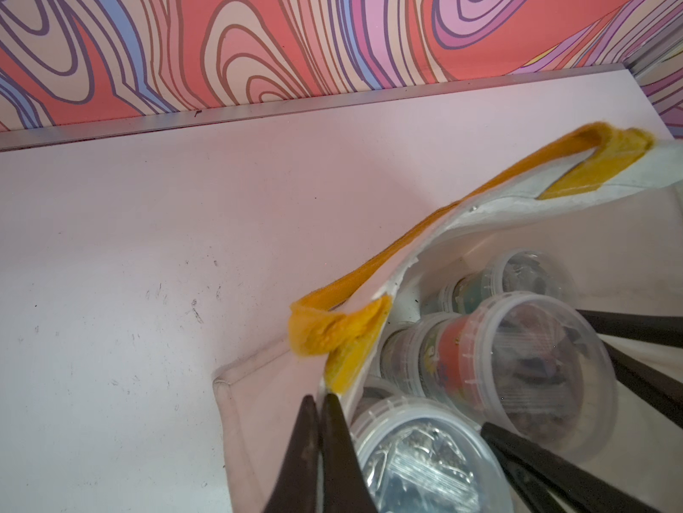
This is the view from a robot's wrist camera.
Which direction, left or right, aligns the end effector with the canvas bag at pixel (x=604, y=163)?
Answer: Right
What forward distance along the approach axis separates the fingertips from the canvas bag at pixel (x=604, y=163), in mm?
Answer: 77 mm
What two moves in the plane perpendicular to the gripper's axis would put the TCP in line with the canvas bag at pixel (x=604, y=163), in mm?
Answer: Right: 139 mm and up: 62 mm
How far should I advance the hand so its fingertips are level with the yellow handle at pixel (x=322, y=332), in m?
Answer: 0.010 m
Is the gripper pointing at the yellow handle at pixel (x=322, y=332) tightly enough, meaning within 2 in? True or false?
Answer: True
